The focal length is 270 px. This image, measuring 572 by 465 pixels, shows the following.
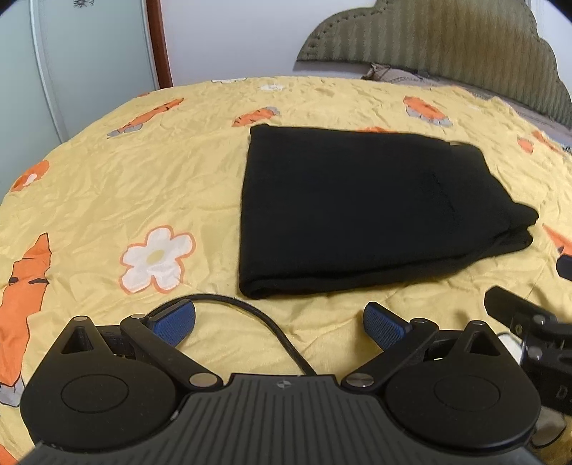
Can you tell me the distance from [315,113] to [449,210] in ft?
0.97

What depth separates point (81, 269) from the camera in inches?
6.87

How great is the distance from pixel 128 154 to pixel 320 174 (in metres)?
0.28

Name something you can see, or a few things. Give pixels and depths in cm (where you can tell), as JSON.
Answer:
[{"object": "black cable", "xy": [268, 322]}, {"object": "yellow bedspread", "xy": [142, 172], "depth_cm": 27.9}]

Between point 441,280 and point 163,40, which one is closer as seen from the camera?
point 441,280

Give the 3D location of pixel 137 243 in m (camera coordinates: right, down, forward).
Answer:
(-0.119, 0.003, 0.194)

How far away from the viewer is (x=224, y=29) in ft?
3.40

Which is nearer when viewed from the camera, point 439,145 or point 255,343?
point 255,343

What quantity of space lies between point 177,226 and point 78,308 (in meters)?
0.11

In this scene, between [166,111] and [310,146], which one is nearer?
[310,146]

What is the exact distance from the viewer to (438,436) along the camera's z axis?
37 millimetres

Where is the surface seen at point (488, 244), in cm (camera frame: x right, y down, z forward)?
(15.6, 0.3, 16.0)

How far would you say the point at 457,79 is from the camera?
1.02 metres

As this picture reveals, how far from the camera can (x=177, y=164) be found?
0.933ft

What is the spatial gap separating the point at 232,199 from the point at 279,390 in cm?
18.9

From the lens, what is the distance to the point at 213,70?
3.956 feet

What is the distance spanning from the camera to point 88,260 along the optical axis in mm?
181

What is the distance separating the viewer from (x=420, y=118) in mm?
393
